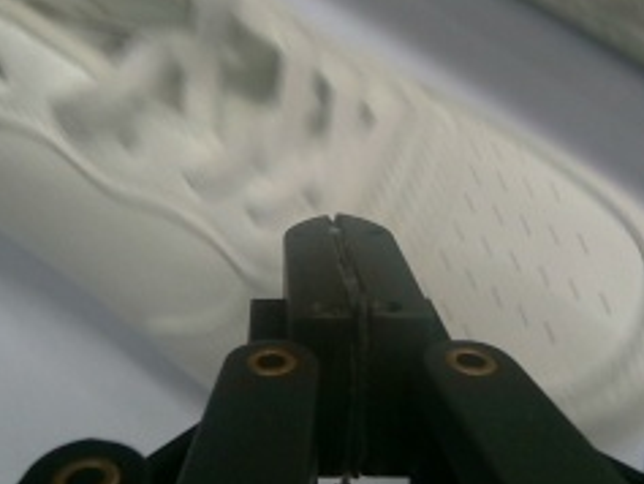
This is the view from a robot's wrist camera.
point <449, 425> further from lens than point <395, 9>
(Y/N)
=> N
How do point <552, 420> and point <642, 142> compare, which is closer to the camera?
=> In the depth comparison of point <552, 420> and point <642, 142>, the closer one is point <552, 420>.
Depth-wise, point <400, 433> or point <31, 284>: which comes first?
=> Between point <400, 433> and point <31, 284>, the lens is nearest to point <400, 433>.
Not the pixel distance, the real one: how far is point <31, 284> from point <275, 349>?
=> The 3D distance between point <31, 284> and point <275, 349> comes to 16.4cm.
Distance between point <552, 420> and point <642, 142> please
=> In the real scene, point <552, 420> and point <642, 142> are separated by 18.9cm, point to point.
In three-dimensional space, how far apart are point <449, 425> and point <400, 433>?
=> The direct distance between point <449, 425> and point <400, 433> works out to 1.7cm.
I want to know how far point <275, 349> is from the camera.
=> Relative to the camera, point <275, 349> sits at a depth of 7.6cm.
